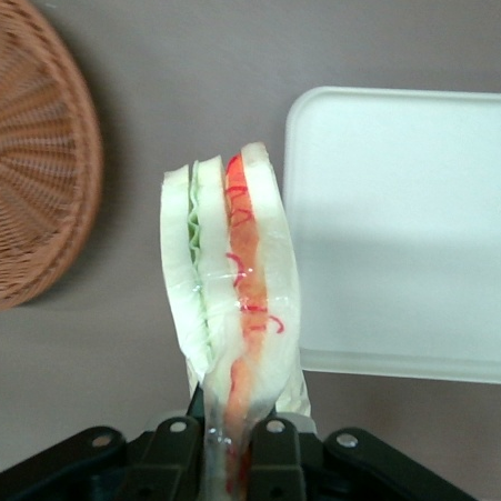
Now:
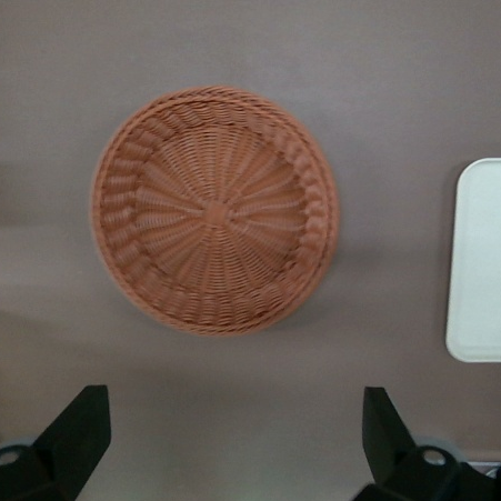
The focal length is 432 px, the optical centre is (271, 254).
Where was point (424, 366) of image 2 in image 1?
hidden
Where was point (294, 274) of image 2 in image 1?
[61, 235]
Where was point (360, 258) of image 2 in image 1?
hidden
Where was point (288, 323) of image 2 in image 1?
[77, 301]
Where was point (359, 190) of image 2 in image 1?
[157, 124]
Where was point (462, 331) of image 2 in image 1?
[301, 324]
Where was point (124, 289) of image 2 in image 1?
out of view
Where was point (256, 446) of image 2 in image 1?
hidden
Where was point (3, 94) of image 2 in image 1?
out of view
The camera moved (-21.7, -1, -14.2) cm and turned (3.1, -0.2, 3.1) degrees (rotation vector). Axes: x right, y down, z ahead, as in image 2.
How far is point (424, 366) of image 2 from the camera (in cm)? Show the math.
In image 1: hidden, so can't triangulate
Estimated depth ≈ 58.4 cm
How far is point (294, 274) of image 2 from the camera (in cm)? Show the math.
In image 1: (61, 235)
Lens distortion: small
Corrected for the turn = (61, 235) rotated by (-3.1, 0.2, -3.1) degrees = (63, 270)
Shift in x = 63 − 294 = -231 px
Pixels from centre = 63 − 271 = -208 px
Depth = (focal length × move right − pixels from centre × move ahead) ÷ shift = (432 × (-21.7) − (-208) × (-14.2)) ÷ (-231) = (-9374.4 − 2953.6) ÷ (-231) = -12328 ÷ (-231) = 53.4 cm
